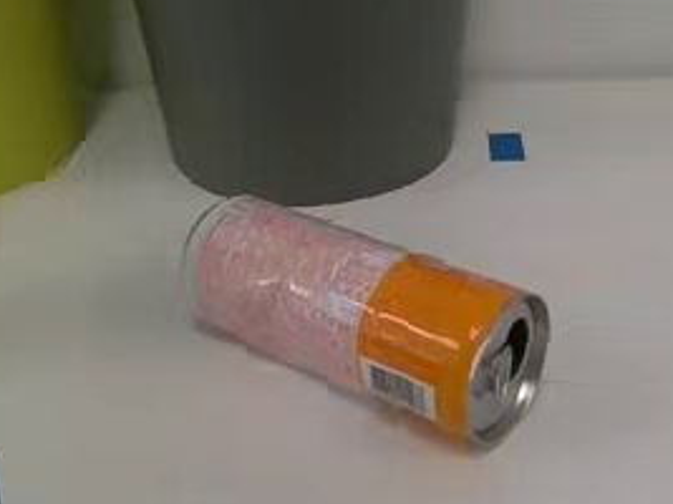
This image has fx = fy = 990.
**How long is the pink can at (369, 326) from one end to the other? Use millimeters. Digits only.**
134

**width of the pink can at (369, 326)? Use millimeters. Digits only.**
54

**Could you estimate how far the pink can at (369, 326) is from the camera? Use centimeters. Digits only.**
32.4

